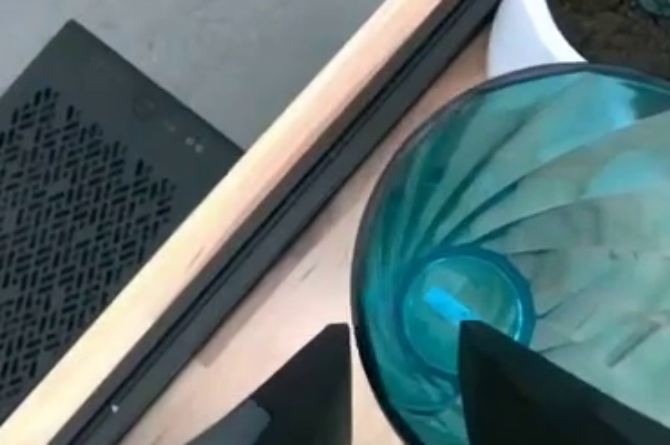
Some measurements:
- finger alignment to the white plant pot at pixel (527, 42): Right by 2 inches and up by 2 inches
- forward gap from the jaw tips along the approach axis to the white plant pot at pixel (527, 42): 5 inches
